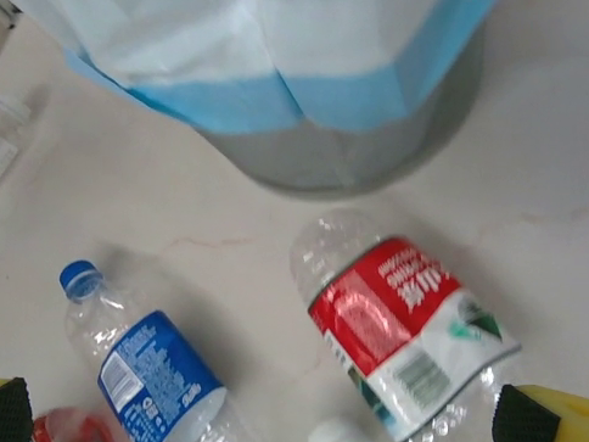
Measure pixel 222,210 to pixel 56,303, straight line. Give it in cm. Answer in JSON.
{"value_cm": 17.7}
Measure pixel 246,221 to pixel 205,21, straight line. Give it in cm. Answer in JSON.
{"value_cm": 21.9}
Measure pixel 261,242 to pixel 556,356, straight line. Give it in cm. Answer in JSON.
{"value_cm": 20.2}
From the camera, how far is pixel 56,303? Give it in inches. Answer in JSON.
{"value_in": 16.2}
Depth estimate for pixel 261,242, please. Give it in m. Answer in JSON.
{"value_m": 0.365}
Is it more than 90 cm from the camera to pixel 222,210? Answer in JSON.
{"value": false}
